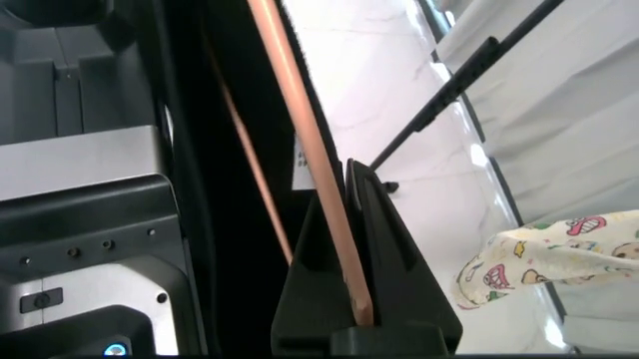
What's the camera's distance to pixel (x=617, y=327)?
1092 mm

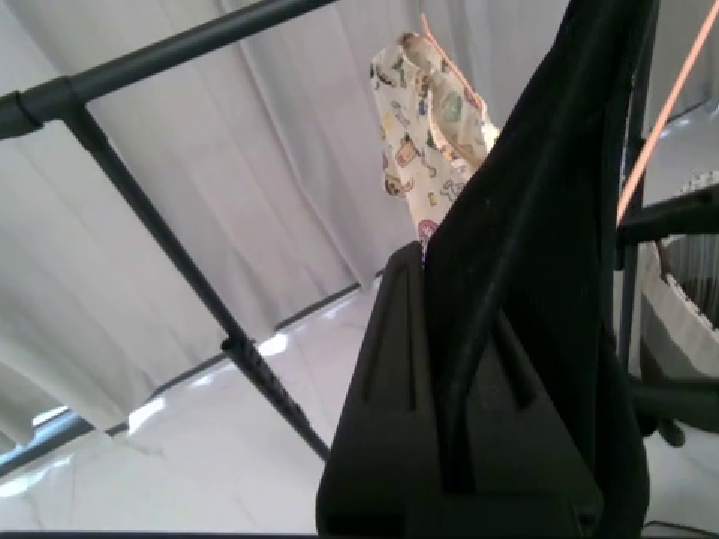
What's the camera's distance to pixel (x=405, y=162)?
725 mm

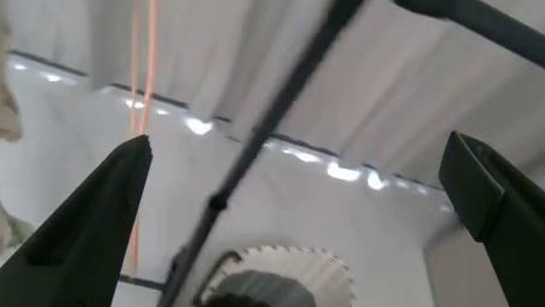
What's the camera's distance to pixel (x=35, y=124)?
1286 mm

